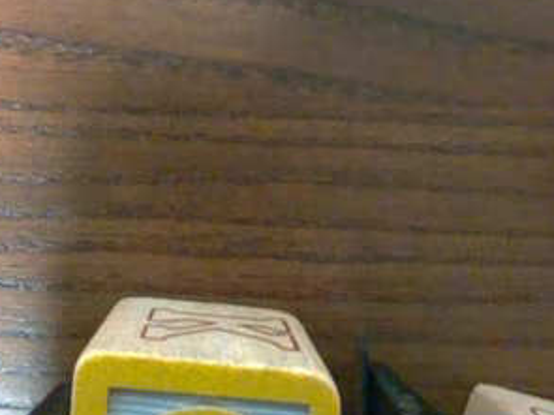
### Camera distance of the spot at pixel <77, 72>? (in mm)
93 mm.

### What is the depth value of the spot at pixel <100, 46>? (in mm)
93 mm.

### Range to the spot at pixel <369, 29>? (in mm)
98 mm.

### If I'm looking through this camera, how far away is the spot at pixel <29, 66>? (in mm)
92 mm.

